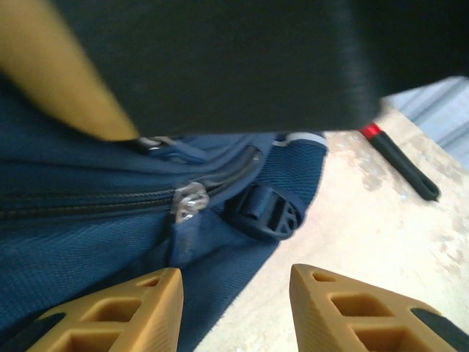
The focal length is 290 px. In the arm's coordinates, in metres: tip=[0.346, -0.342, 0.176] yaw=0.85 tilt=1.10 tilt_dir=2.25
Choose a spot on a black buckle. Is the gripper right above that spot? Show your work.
Black buckle: pixel (264, 214)
Spot straight below the gripper: (233, 278)
Offset right in the image ~ 0.032 m
Offset up in the image ~ 0.049 m
Image right, in the arm's axes = (cos(yaw), sin(yaw)) = (cos(0.85), sin(0.85)) = (0.660, 0.751)
Image up, in the arm's axes = (-sin(yaw), cos(yaw)) = (-0.751, 0.660)
Move = offset right * image right + offset up * image up = 0.032 * (0.660, 0.751) + 0.049 * (-0.751, 0.660) = (-0.016, 0.056) m
Target = tip + move = (0.346, -0.342) + (-0.016, 0.056) = (0.330, -0.286) m
Distance to move = sqrt((-0.016)**2 + 0.056**2) = 0.058 m
Lined up (within 0.02 m)? 0.058 >= 0.02, so no
